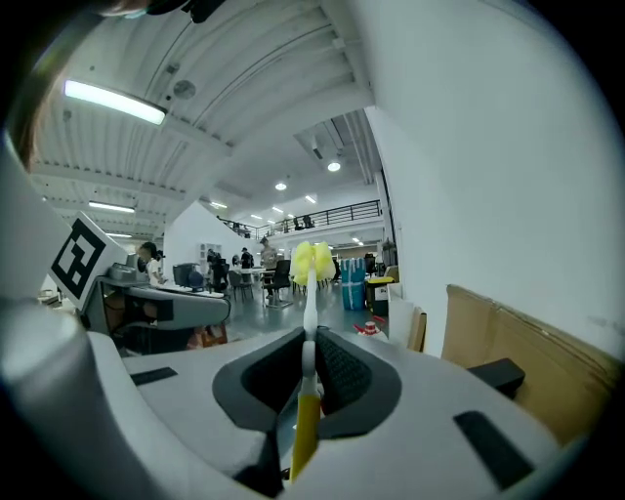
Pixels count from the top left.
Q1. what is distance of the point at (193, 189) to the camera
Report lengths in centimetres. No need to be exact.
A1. 239cm

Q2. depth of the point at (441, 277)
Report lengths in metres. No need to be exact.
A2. 0.51m

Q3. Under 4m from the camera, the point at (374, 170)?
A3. no

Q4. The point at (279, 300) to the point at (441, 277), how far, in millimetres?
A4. 3424mm

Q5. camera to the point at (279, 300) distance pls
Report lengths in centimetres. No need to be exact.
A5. 347cm

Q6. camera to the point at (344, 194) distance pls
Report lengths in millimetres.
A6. 6949mm

